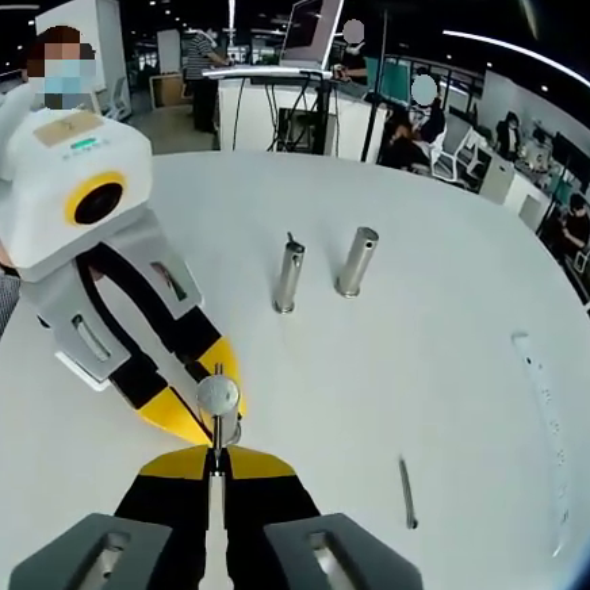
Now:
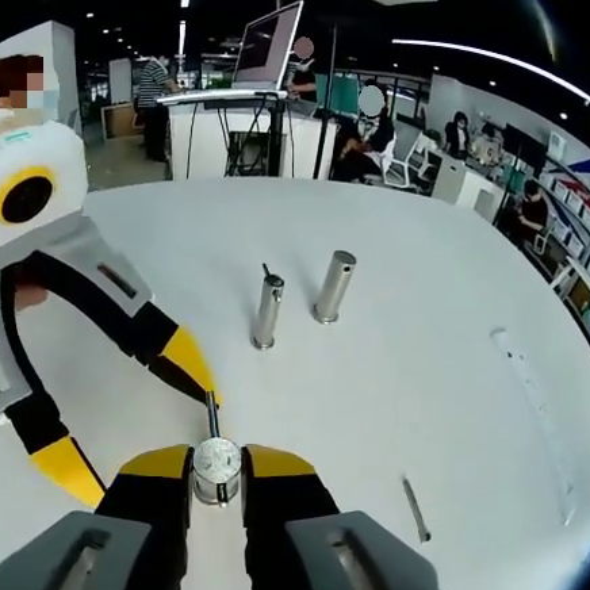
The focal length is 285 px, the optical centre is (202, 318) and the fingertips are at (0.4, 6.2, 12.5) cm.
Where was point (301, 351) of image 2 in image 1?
[318, 319]
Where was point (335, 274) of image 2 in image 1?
[358, 249]
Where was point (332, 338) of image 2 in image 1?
[350, 312]
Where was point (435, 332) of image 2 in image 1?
[451, 321]
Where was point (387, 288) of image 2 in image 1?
[411, 272]
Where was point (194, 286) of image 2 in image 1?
[226, 250]
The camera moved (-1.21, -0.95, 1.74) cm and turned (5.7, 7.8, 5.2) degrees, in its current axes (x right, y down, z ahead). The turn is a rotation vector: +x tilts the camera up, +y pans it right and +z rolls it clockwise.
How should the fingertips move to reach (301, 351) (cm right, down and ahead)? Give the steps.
In image 1: (318, 319)
Lens distortion: too large to triangulate
Depth by eye ≈ 21.5 cm
Right of the camera ≈ 7.8 cm
Down from the camera ≈ 2.6 cm
From the fingertips = (right, down, depth) - fingertips = (7.8, 2.6, 21.5) - (0.4, 6.2, 12.5) = (7.4, -3.6, 9.0) cm
Is that point where the fingertips would close? no
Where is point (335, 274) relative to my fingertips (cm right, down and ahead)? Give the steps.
In image 1: (358, 249)
Lens distortion: too large to triangulate
Depth by eye ≈ 20.1 cm
Right of the camera ≈ 10.3 cm
Down from the camera ≈ -3.4 cm
From the fingertips = (right, down, depth) - fingertips = (10.3, -3.4, 20.1) - (0.4, 6.2, 12.5) = (9.9, -9.6, 7.6) cm
Is that point where the fingertips would close? no
